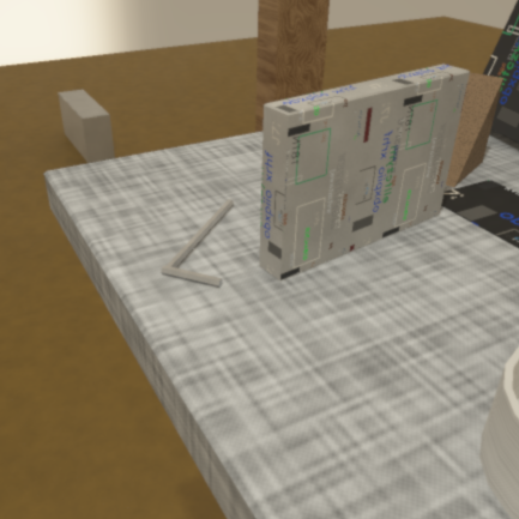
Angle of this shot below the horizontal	32°
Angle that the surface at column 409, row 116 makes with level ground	90°
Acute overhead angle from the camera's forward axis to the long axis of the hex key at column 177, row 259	19°
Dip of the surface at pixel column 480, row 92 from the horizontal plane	48°
